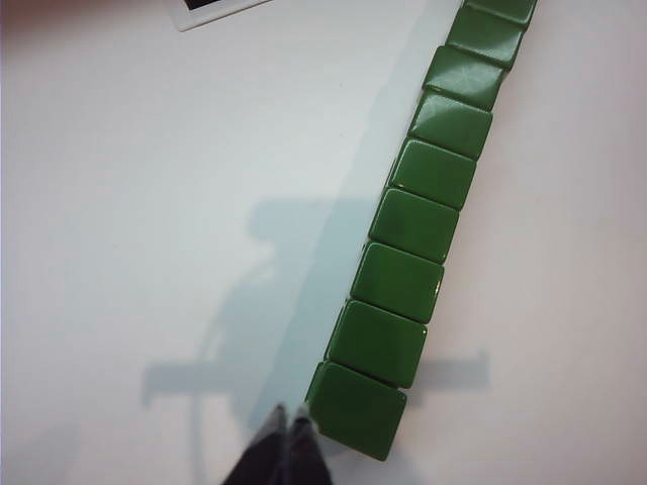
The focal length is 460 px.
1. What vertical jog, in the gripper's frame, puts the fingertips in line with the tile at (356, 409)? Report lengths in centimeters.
9.8 down
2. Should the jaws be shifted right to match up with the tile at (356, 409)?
yes
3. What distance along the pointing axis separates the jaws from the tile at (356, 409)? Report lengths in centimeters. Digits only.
9.0
